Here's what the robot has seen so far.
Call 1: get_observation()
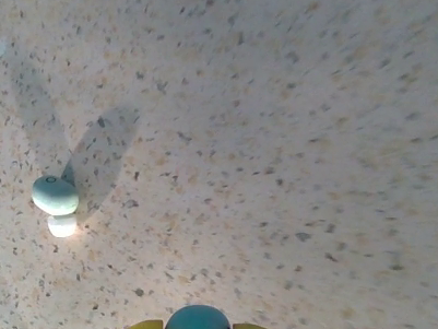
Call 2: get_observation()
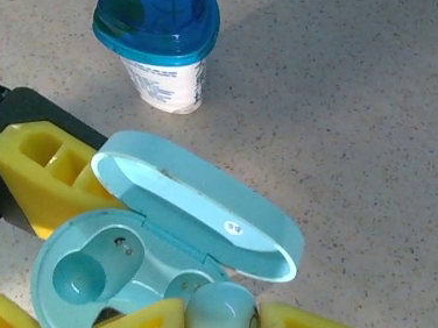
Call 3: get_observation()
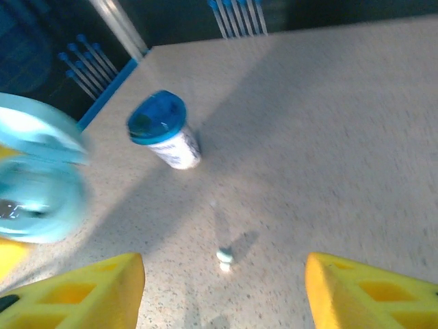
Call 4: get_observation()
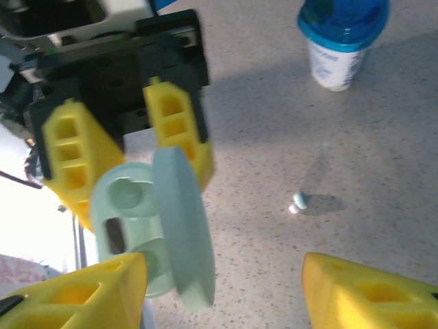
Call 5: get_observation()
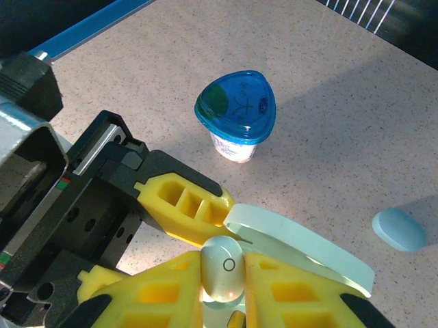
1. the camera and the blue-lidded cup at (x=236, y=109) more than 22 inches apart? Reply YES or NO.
NO
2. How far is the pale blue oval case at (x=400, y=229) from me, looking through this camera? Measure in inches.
approx. 12.8 inches
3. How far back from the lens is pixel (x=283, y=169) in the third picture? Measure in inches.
approx. 15.1 inches
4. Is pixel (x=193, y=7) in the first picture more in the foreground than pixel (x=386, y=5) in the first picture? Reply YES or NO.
NO
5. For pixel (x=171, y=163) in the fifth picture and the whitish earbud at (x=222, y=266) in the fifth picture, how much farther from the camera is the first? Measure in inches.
approx. 1.6 inches
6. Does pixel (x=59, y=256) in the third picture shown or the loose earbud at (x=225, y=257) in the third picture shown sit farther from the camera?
pixel (x=59, y=256) in the third picture shown
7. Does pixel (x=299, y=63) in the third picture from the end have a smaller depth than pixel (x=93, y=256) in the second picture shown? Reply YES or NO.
NO
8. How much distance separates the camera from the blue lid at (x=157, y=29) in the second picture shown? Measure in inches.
approx. 13.3 inches
